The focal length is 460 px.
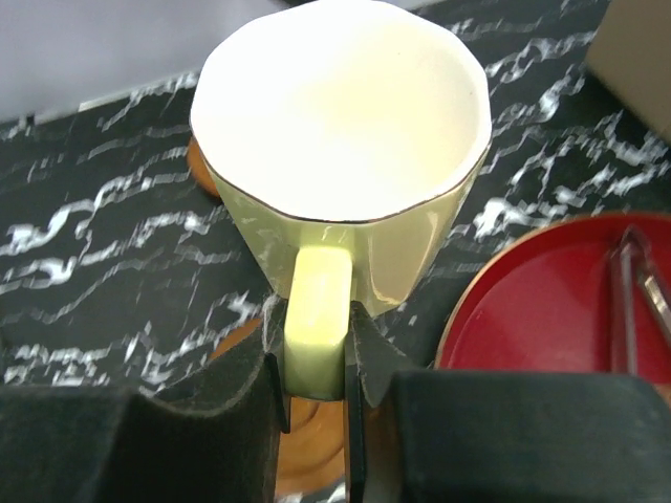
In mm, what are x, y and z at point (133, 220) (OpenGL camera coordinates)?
(-155, 24, -351)

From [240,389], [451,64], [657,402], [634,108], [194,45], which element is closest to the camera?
[657,402]

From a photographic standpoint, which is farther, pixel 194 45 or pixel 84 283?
pixel 194 45

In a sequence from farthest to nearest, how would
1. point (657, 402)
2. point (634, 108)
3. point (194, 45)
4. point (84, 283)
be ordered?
point (194, 45)
point (634, 108)
point (84, 283)
point (657, 402)

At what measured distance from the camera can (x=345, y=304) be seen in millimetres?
112

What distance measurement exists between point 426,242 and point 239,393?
71 mm

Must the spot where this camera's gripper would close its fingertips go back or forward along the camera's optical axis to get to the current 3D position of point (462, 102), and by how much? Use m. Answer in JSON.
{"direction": "back", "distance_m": 0.027}

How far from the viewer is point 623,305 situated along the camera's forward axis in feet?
0.97

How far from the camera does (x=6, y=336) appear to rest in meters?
0.31

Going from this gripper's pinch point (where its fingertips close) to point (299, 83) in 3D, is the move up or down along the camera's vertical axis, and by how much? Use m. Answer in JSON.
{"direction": "up", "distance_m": 0.070}

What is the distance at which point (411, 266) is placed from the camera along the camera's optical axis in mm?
137

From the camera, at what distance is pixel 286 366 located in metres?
0.11

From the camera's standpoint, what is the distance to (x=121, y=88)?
460mm

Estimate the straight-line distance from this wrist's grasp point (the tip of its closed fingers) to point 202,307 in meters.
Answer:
0.19

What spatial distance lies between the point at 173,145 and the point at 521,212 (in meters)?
0.29

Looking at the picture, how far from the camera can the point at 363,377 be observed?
0.08 meters

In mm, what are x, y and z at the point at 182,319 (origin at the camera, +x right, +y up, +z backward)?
(-103, -46, -310)

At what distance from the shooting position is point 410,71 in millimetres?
134

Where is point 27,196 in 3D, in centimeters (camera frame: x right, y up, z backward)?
(-24.5, 4.4, -36.4)

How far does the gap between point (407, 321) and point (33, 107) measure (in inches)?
16.34

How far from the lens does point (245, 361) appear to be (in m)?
0.09

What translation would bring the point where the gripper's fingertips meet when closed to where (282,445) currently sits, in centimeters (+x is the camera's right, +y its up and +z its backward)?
(-2.5, -9.4, -11.3)

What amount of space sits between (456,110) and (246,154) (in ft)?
0.19

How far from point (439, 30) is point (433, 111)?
0.02 metres

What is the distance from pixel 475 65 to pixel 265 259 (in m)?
0.08

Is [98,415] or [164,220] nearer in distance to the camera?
[98,415]
